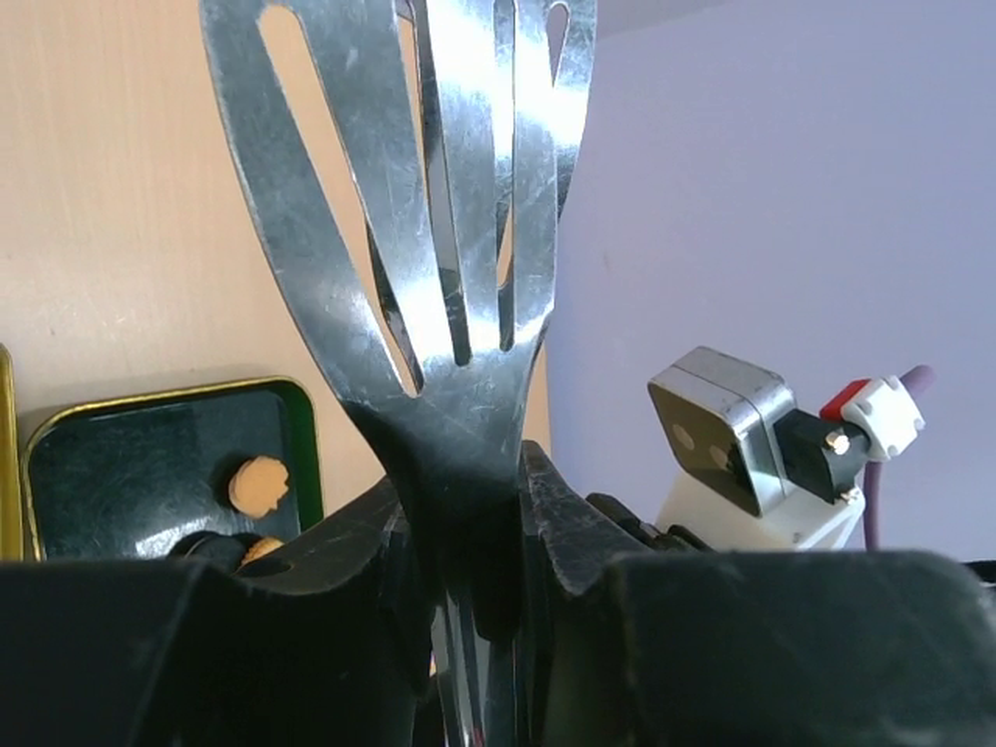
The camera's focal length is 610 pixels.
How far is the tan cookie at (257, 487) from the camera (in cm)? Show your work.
Real size ≈ 4.0 cm
Endpoints: (240, 510), (278, 460)
Size in the image = √((278 − 240)² + (510 − 460)²) = 63 px
Depth = focal length × real size / size in the image = 610 × 4.0 / 63 = 38.7 cm
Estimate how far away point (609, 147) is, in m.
0.723
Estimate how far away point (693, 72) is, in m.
0.663
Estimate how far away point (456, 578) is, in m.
0.102
